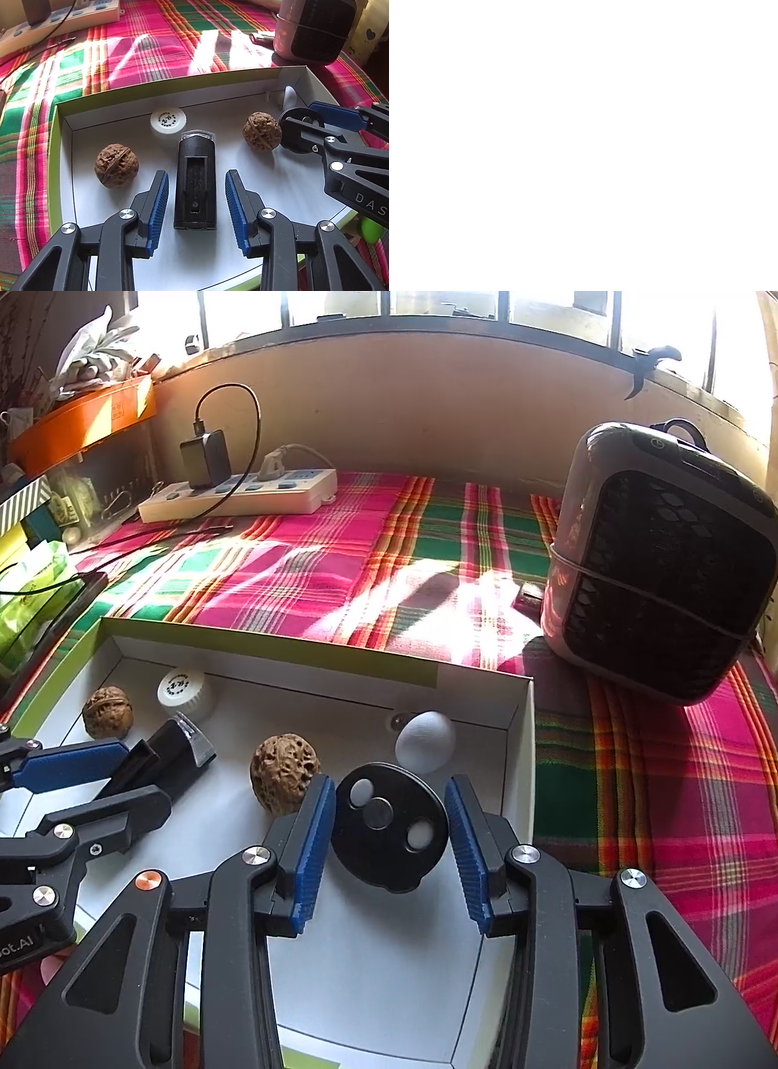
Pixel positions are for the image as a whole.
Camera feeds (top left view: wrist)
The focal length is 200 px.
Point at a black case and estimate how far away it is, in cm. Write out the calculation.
Position in the image: (194, 182)
Opposite edges: (176, 179), (215, 179)
Size in pixels = 215 − 176 = 39 px
True size ≈ 2.4 cm
Depth = focal length × true size ÷ size in pixels = 200 × 2.4 ÷ 39 = 12.3 cm
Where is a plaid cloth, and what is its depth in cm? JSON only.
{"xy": [138, 41], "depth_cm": 23.1}
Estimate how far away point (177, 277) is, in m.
0.097
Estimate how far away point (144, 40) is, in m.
0.231
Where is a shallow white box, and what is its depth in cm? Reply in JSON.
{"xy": [67, 150], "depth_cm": 12.8}
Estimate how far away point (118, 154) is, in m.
0.118
